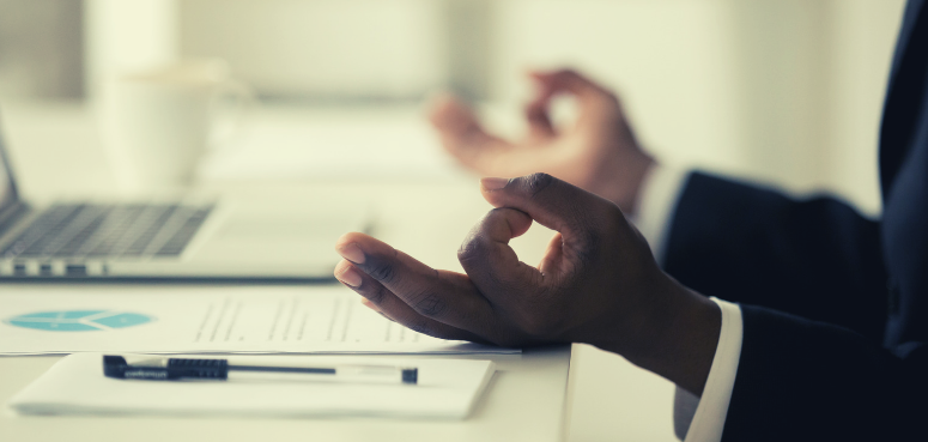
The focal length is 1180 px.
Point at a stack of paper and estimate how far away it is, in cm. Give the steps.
Position in the image: (261, 397)
Edge pixels: (13, 397), (484, 386)
Apparent span = √((484 − 13)² + (397 − 386)²) = 471 px
True span ≈ 19.4 cm
Distance from the camera = focal length × true span / apparent span = 1180 × 19.4 / 471 = 48.6 cm
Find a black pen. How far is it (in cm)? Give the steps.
Position in the image: (223, 369)
Edge pixels: (103, 367), (417, 374)
Apparent span = √((417 − 103)² + (374 − 367)²) = 314 px
True span ≈ 13.3 cm
Distance from the camera = focal length × true span / apparent span = 1180 × 13.3 / 314 = 50.0 cm
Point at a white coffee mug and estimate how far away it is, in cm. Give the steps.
Position in the image: (169, 121)
Edge pixels: (113, 162), (230, 77)
Apparent span = √((230 − 113)² + (162 − 77)²) = 145 px
True span ≈ 11.1 cm
Distance from the camera = focal length × true span / apparent span = 1180 × 11.1 / 145 = 90.3 cm
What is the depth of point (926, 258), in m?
0.686
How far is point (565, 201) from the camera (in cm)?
52.0
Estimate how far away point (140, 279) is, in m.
0.649
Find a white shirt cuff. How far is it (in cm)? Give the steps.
Position in the image: (659, 205)
Edge pixels: (654, 258), (667, 164)
Apparent span = √((667 − 654)² + (258 − 164)²) = 95 px
True span ≈ 7.1 cm
Distance from the camera = focal length × true span / apparent span = 1180 × 7.1 / 95 = 88.2 cm
